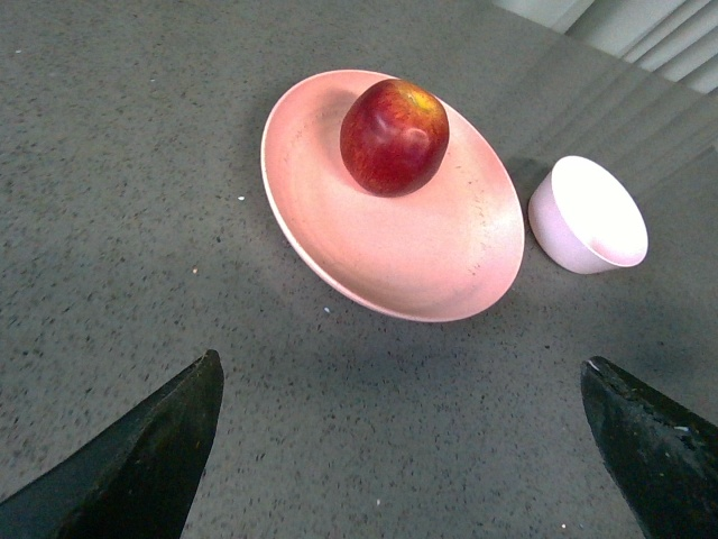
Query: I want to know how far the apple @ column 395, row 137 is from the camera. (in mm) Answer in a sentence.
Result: The apple @ column 395, row 137 is at a depth of 305 mm.
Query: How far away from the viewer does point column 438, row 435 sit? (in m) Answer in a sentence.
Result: The z-distance from the camera to point column 438, row 435 is 0.287 m.
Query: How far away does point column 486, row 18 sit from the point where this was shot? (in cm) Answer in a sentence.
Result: Point column 486, row 18 appears at a camera distance of 57.6 cm.
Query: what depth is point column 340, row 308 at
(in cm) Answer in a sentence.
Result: Relative to the camera, point column 340, row 308 sits at a depth of 29.8 cm.
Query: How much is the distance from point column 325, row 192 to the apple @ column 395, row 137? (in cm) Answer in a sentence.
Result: A string stretched from point column 325, row 192 to the apple @ column 395, row 137 would measure 6.5 cm.
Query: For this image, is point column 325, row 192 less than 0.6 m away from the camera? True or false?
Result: True
